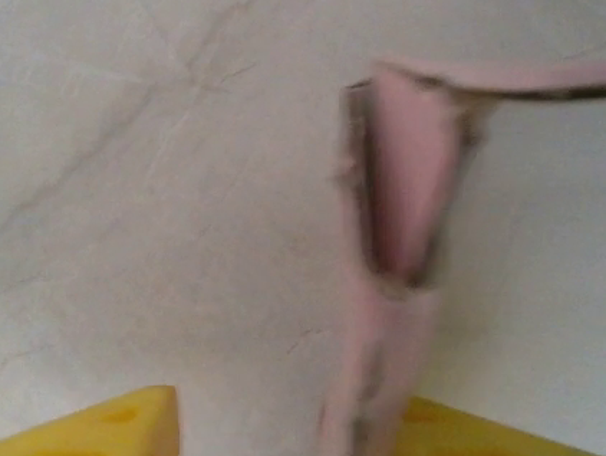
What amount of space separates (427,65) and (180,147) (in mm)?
63

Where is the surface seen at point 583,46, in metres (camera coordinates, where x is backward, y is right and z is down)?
(-0.141, 0.069, -0.044)

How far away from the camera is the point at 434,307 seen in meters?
0.137

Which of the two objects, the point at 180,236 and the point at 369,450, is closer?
the point at 369,450

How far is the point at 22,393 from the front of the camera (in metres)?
0.129

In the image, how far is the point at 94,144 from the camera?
13.0 cm

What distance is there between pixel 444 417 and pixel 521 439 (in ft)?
0.033

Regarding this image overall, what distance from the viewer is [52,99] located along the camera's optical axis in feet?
0.422

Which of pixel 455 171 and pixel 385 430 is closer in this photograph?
pixel 385 430

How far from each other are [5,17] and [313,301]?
10.0cm

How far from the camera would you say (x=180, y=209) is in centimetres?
13.2

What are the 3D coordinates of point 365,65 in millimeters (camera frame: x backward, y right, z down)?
(-136, 15, -39)

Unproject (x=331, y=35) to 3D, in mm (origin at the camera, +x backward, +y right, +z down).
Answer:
(-135, 7, -46)

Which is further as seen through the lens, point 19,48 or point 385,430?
point 19,48

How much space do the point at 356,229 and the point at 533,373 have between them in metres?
0.055

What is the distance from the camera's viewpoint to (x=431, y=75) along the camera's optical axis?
0.449ft

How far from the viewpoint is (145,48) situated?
0.428 feet

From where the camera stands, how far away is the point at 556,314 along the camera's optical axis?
14.0 cm

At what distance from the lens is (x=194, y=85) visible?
0.132 meters

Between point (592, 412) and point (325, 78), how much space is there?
10.2 cm

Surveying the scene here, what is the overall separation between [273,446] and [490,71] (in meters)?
0.104
